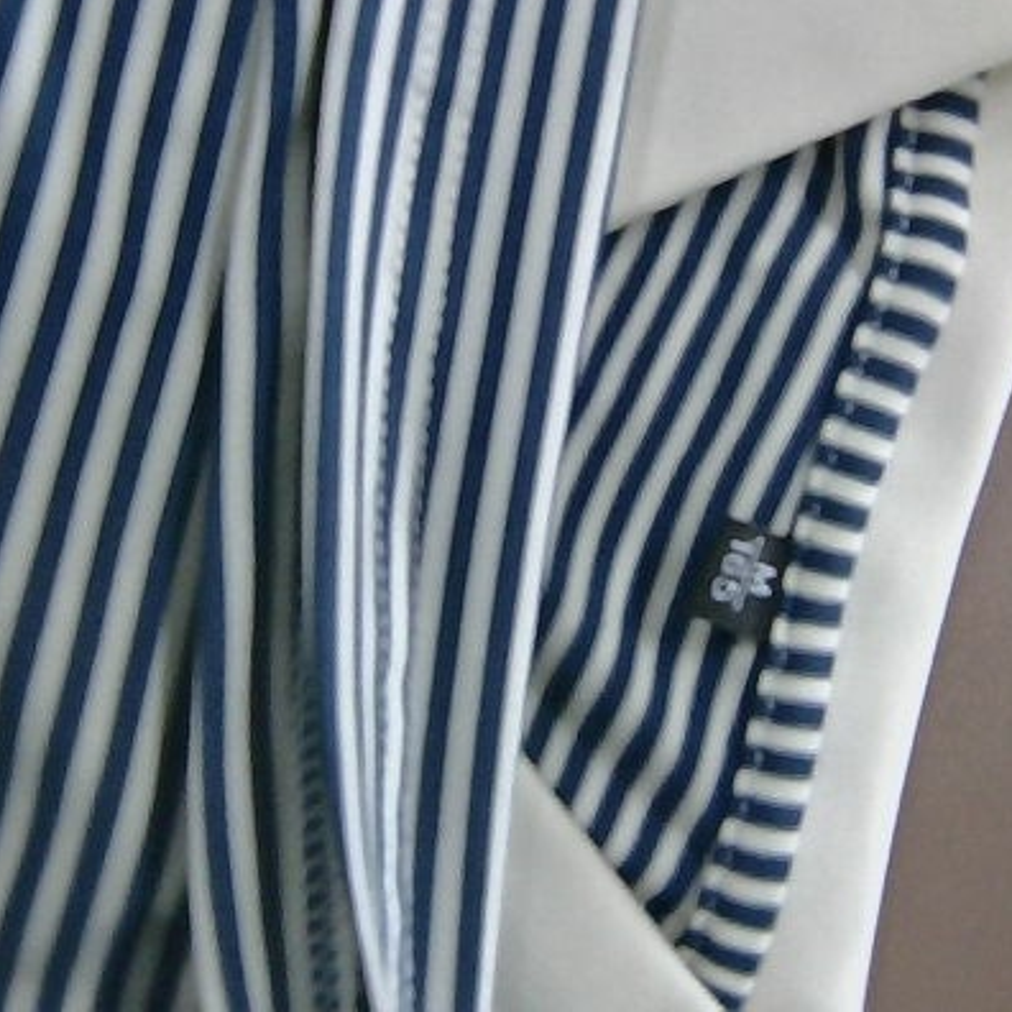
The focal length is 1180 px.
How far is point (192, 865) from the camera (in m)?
0.134
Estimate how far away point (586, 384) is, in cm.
15.7
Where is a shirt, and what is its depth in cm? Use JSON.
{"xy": [325, 259], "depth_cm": 13.3}
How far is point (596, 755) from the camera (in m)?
0.153
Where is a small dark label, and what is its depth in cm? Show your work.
Pixel: (742, 583)
Edge pixels: (721, 628), (765, 533)
Size in pixels = √((765 − 721)² + (628 − 533)²) = 105 px
Physical size ≈ 1.4 cm
Depth = focal length × physical size / size in pixels = 1180 × 1.4 / 105 = 15.7 cm
